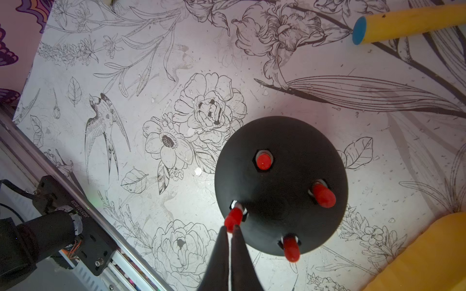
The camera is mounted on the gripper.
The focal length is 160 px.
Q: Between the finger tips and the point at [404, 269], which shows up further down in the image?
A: The point at [404, 269] is further down in the image.
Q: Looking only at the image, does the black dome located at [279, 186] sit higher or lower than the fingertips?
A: The black dome located at [279, 186] is higher in the image.
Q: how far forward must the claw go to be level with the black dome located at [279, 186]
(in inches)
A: Still 0.9 inches.
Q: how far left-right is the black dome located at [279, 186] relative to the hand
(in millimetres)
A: Approximately 33 millimetres to the right.
